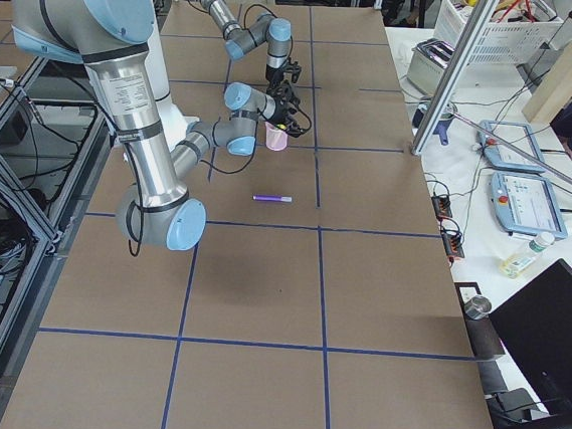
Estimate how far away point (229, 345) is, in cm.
101.6
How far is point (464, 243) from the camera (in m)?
1.327
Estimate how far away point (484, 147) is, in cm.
158.2
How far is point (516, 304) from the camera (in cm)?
90.1
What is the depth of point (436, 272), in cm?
114.5
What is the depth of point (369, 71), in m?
1.782
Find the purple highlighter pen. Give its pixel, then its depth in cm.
(267, 198), 130.8 cm
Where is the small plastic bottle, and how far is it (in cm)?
(517, 262), 119.2 cm
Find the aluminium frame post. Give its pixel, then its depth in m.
(482, 17), 1.014 m
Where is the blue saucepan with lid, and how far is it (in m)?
(446, 119), 1.640 m
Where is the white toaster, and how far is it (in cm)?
(430, 58), 177.4 cm
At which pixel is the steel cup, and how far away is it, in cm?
(479, 307), 109.3 cm
